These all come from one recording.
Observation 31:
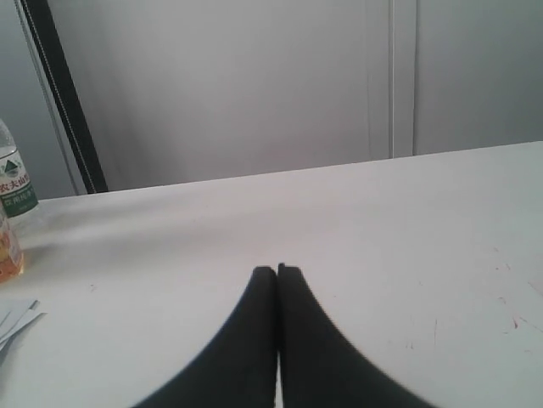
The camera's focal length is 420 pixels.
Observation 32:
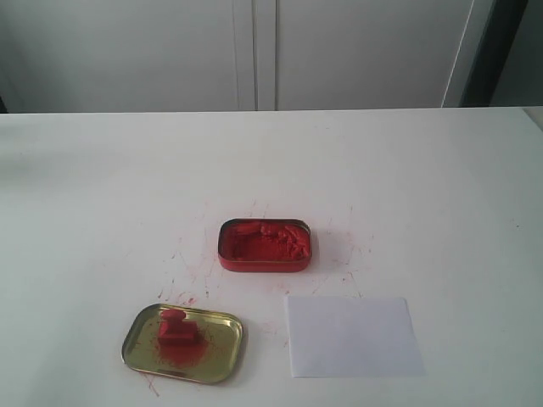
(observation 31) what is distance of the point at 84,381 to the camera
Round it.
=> roughly 0.36 m
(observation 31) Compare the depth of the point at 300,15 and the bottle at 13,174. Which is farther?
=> the point at 300,15
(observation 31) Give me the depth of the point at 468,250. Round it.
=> roughly 0.47 m
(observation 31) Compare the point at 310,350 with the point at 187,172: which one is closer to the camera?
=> the point at 310,350
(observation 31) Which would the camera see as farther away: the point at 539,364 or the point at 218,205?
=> the point at 218,205
